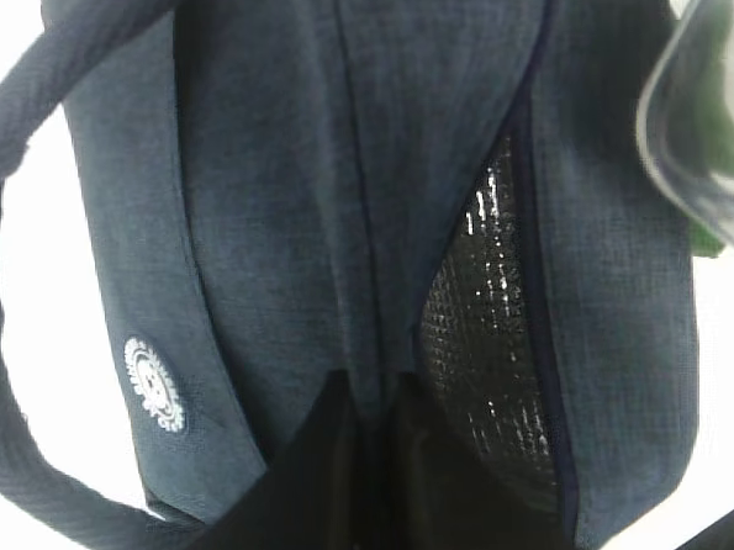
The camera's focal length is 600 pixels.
(1) How far away does point (x=47, y=411) sit from the point where this was shot, in inches?
Solution: 15
(2) Is point (x=10, y=358) at a shallower depth than point (x=346, y=419)? Write 1 for yes and 0 for no.
Solution: 0
(3) distance from point (x=10, y=358) to point (x=22, y=394), in inches?
Solution: 1
(4) Does the camera see point (x=379, y=523) from a shorter distance than point (x=22, y=394)? Write 1 for yes and 0 for no.
Solution: 1
(5) How far away from the viewer does point (x=379, y=477) sit, in inches?
Solution: 4
(6) how far away is point (x=32, y=538) from the camera in this shot
(Unit: inches)
Solution: 15
(7) How far would I have to move to get from point (x=32, y=538) to point (x=379, y=477) in a straight line, in inches?
Solution: 15
(8) Checking: how far is point (x=47, y=411) from point (x=346, y=419), in inches?
Solution: 14
